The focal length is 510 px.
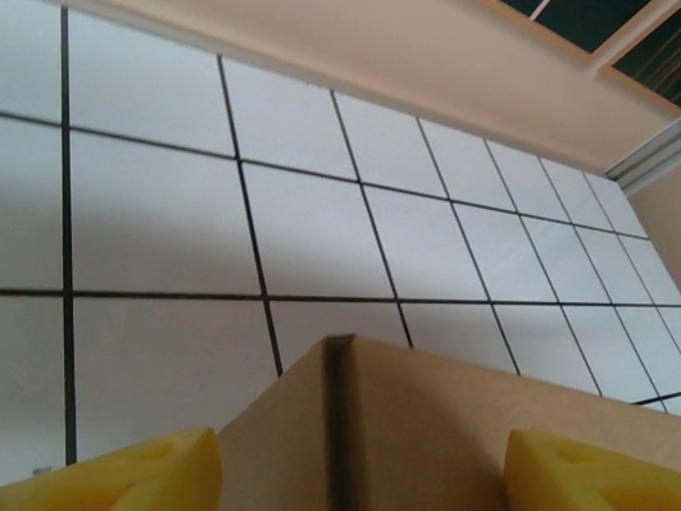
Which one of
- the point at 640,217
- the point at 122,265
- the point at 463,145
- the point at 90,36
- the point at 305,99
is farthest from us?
the point at 640,217

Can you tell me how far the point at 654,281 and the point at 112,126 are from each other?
61.5 cm

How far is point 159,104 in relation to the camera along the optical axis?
32.2 cm

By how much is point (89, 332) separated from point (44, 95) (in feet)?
0.461

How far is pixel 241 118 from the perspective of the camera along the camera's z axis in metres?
0.356

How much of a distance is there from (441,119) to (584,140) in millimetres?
272

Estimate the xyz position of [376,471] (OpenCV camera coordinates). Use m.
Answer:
(0.006, 0.035, 0.081)

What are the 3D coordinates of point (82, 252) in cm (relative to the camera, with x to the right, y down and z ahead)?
(-12.4, -0.1, 24.6)

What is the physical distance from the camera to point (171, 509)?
0.072 m

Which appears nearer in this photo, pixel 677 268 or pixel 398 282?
pixel 398 282

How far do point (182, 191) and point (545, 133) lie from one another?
0.502 metres

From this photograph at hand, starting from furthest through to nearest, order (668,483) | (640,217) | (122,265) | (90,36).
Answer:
(640,217)
(90,36)
(122,265)
(668,483)

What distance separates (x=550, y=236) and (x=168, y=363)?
0.415m

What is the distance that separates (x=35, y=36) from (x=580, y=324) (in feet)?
1.545

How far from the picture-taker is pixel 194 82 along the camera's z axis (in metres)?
0.349

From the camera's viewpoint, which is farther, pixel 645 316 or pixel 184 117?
pixel 645 316

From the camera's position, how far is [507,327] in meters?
0.399

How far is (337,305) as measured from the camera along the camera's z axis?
0.316m

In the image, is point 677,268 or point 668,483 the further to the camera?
point 677,268

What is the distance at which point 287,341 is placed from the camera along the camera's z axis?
11.13 inches

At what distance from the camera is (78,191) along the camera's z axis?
26.2 cm

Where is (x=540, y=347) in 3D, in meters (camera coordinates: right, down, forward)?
(0.164, 0.076, 0.410)

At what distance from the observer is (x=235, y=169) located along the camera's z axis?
0.328 metres
